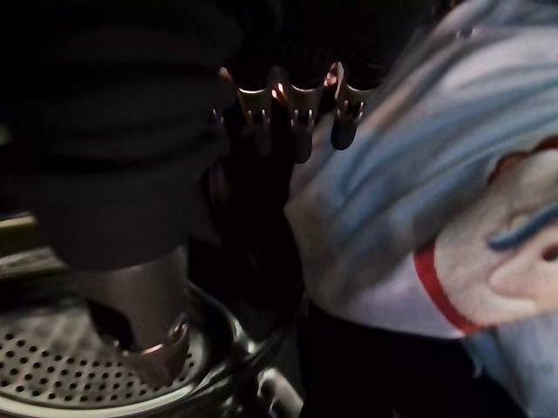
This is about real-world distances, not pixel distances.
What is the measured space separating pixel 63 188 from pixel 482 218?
0.147 metres

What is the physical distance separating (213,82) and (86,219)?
0.134 feet

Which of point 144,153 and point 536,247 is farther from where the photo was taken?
point 536,247

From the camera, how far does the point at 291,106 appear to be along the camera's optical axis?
12.8 cm

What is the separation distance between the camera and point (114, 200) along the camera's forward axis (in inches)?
2.36

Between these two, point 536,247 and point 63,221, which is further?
point 536,247

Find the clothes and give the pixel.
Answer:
[418, 218]

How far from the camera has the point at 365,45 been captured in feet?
0.245

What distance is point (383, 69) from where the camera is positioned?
0.089 m

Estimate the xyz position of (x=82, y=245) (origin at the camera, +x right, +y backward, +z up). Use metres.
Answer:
(-0.043, -0.065, -0.005)

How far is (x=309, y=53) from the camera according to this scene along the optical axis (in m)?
0.079

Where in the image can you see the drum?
(53, 383)

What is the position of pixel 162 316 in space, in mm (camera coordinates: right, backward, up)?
(-34, -90, -31)

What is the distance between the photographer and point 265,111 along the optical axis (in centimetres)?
12.8

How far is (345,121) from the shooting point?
0.139 metres

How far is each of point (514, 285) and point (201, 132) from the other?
13.1cm

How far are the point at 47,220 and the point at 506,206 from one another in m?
0.156

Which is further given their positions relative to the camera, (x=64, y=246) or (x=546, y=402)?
(x=546, y=402)

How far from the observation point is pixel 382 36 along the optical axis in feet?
0.233
